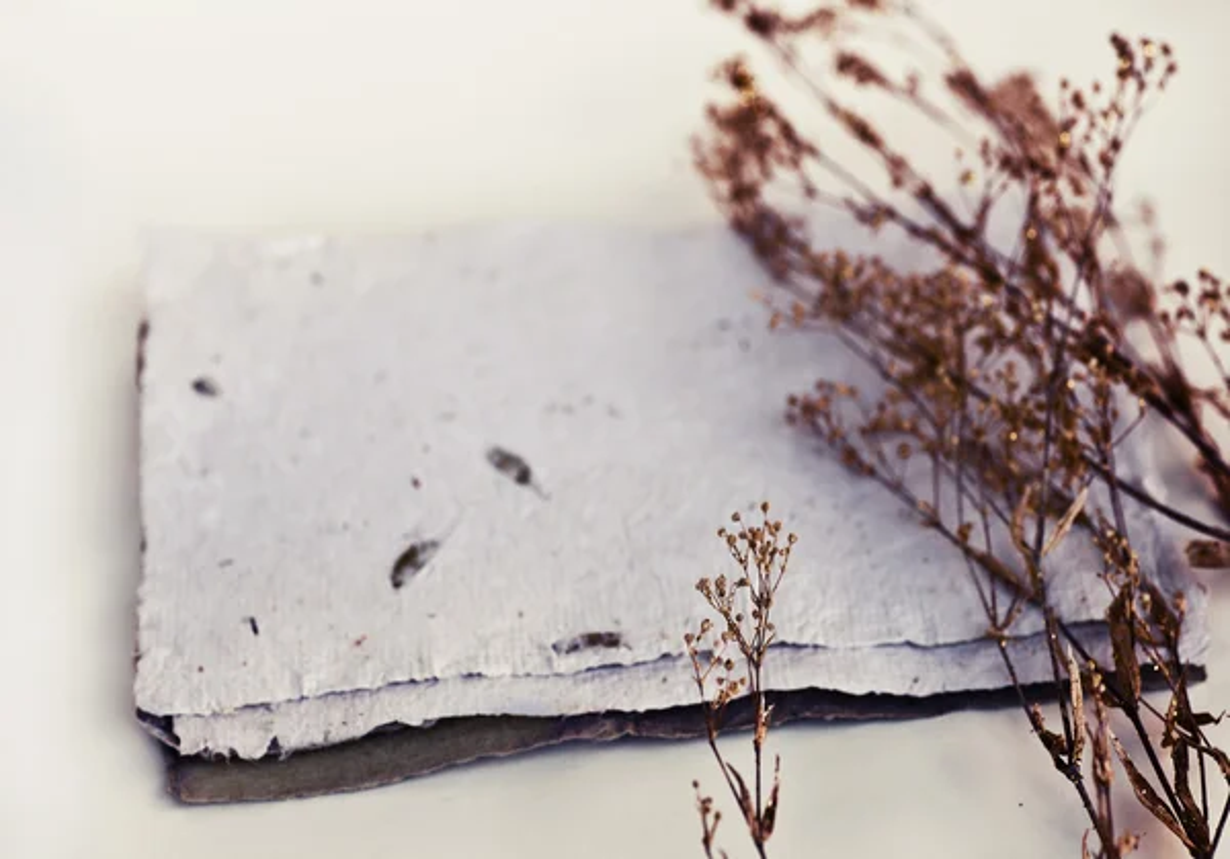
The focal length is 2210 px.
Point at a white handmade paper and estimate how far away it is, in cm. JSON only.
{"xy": [540, 562], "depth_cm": 30.3}
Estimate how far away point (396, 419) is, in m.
0.320
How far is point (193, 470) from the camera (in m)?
0.311
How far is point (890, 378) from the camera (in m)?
0.318
